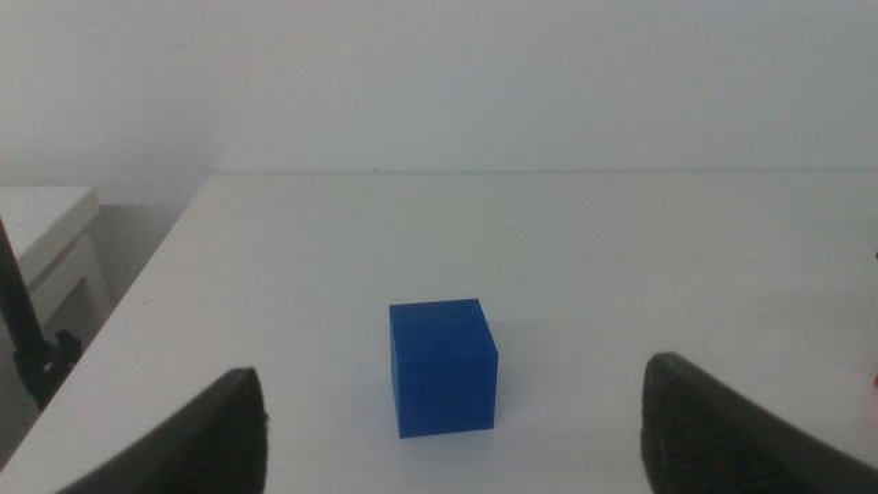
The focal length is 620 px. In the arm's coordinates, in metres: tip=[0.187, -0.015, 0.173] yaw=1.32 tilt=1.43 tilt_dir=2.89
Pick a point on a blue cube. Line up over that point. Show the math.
Blue cube: pixel (442, 362)
Spot straight below the gripper: below the image
Offset right in the image ≈ 0.001 m
Offset up in the image ≈ 0.151 m
Image right, in the arm's axes = (cos(yaw), sin(yaw)) = (cos(1.32), sin(1.32)) = (0.248, 0.969)
Image up, in the arm's axes = (-sin(yaw), cos(yaw)) = (-0.969, 0.248)
Move = offset right * image right + offset up * image up = 0.001 * (0.248, 0.969) + 0.151 * (-0.969, 0.248) = (-0.146, 0.038) m
New position = tip + move = (0.187, -0.015) + (-0.146, 0.038) = (0.041, 0.023) m
Distance to move = sqrt((-0.146)^2 + 0.038^2) = 0.151 m
Lined up before moving (within 0.02 m)? 0.151 >= 0.02, so no
